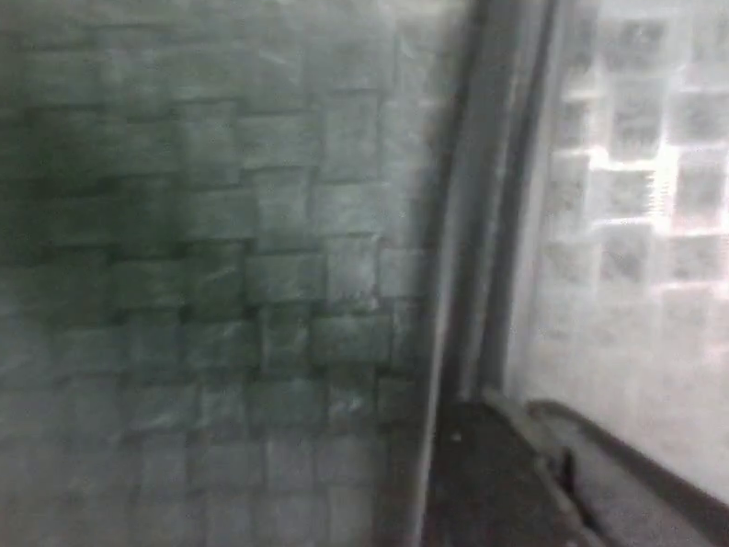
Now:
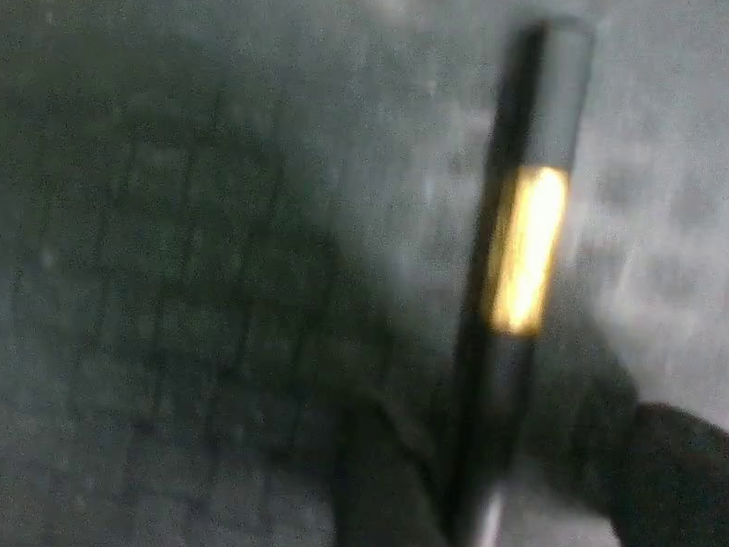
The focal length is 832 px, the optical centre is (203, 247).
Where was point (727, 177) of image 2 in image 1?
out of view
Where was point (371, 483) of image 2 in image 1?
on the gripper
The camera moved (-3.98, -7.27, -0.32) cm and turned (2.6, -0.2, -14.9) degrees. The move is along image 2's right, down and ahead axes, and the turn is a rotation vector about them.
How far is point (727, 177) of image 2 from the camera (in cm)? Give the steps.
Match in image 1: out of view, so can't triangulate
Depth ≈ 11.3 cm
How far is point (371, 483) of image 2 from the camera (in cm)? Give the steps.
Match in image 1: it moves with the camera, so can't triangulate
Depth ≈ 9.2 cm
